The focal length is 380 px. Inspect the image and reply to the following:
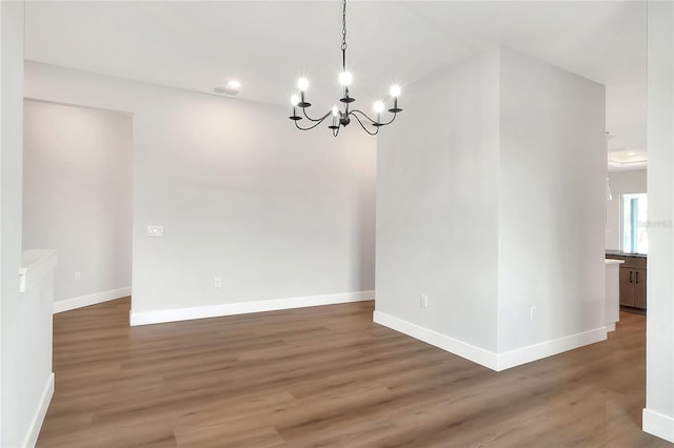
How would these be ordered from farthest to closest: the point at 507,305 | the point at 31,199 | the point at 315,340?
the point at 31,199, the point at 315,340, the point at 507,305

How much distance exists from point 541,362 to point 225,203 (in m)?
4.13

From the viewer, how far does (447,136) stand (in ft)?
12.9

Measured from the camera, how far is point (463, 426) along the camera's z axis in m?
2.46

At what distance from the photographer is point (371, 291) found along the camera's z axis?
6496 millimetres

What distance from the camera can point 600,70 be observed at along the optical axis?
3854 millimetres

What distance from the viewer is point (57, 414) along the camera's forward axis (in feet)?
8.32

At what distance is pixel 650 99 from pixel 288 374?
3.27 metres

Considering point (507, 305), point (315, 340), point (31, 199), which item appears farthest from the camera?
point (31, 199)

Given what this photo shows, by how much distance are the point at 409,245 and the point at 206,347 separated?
2.45 m

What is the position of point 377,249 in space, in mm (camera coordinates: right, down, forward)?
(525, 334, 4961)

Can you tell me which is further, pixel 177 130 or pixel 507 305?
pixel 177 130

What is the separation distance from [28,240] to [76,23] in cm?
324

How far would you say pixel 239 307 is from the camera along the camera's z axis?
534 cm

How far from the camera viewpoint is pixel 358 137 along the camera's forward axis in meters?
6.33

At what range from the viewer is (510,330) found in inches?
136

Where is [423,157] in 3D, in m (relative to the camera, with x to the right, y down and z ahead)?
(0.96, -0.74, 4.23)

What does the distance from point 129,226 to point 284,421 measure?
5208 millimetres

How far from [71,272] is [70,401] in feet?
11.5

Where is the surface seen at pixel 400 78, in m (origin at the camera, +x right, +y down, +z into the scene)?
(0.71, -1.62, 4.26)

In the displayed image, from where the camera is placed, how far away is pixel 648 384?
7.97 ft

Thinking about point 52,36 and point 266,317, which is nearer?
point 52,36

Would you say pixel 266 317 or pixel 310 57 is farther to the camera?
pixel 266 317
